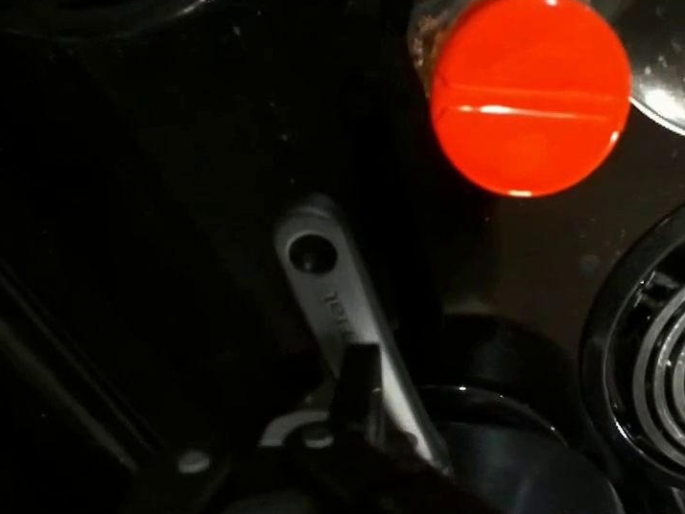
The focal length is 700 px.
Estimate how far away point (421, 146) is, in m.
0.352
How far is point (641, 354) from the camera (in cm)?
40.4
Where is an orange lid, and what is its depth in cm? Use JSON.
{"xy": [531, 77], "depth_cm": 18.9}
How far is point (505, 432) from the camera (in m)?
0.412
